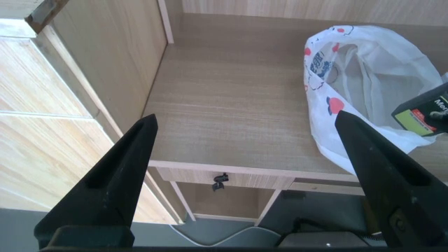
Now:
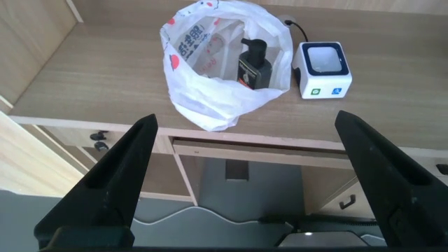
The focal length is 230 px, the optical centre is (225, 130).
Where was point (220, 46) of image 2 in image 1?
[336, 74]
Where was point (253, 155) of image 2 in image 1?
hidden
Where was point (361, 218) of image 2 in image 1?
hidden
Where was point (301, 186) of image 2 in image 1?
[360, 204]
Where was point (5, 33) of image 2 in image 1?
[129, 66]
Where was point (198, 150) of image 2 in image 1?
[317, 187]
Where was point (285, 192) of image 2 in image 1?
[345, 211]
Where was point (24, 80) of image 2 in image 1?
[137, 115]
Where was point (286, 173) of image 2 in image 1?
hidden
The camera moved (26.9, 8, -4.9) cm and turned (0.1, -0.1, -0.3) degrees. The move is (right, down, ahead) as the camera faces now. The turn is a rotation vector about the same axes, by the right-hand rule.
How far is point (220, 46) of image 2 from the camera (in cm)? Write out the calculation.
Match in image 1: (336, 74)
Lens distortion: small
Without the rotation = (336, 74) rotated by (-0.1, 0.1, 0.3) degrees = (337, 75)
Disparity in x = 337 − 220 = 117 px
Pixels from centre = 337 − 225 = 112 px
Depth = (focal length × move right − pixels from centre × move ahead) / disparity = (230 × 26.9 − 112 × (-4.9)) / 117 = (6187 − (-548.8)) / 117 = 6735.8 / 117 = 57.6 cm
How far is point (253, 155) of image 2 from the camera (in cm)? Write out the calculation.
Match in image 1: hidden, so can't triangulate
Depth ≈ 55.2 cm
